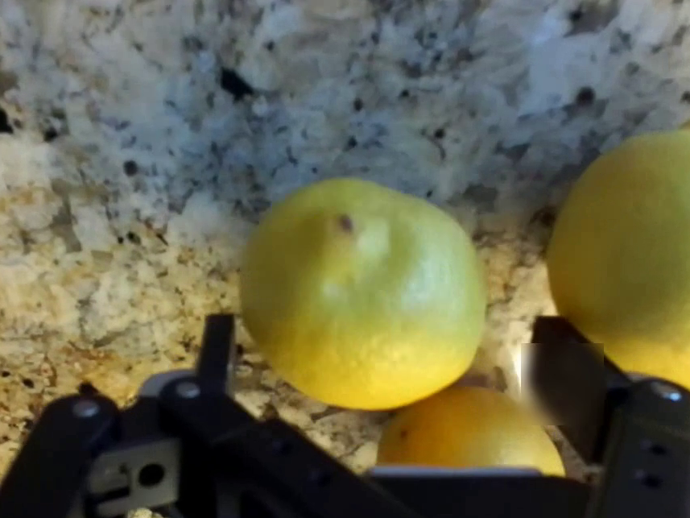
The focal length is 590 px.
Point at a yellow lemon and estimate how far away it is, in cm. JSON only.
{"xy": [463, 429], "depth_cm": 17.2}
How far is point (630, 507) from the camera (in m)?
0.08
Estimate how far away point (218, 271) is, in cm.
19.6
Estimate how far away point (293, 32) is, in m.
0.16
